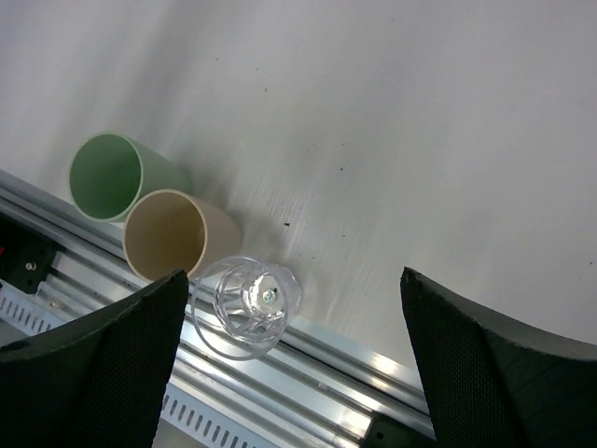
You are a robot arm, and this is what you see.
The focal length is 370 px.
Would swinging the camera left bring the beige cup at 174,231 closer to the middle of the image?
Yes.
After turning this image 90 degrees to the left, is the beige cup at 174,231 in the bottom or top half?
Bottom.
